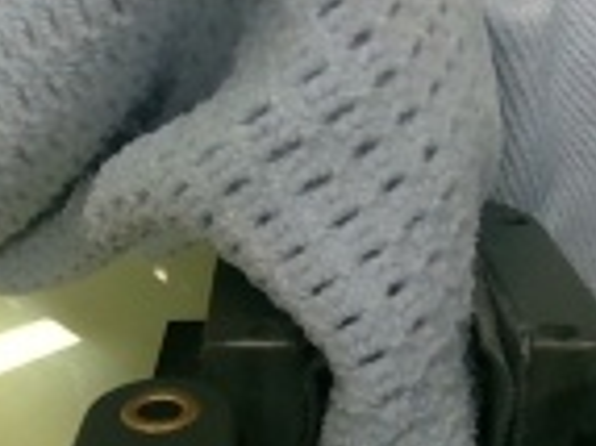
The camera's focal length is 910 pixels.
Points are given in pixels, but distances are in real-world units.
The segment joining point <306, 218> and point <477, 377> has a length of 24 mm.
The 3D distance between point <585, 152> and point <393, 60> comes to 54 mm.
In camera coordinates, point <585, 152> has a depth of 129 mm.
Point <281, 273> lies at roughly 84 mm from the camera.
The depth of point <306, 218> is 84 mm.
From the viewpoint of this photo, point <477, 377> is 89 mm away.
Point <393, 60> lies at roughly 85 mm from the camera.
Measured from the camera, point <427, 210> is 86 mm away.
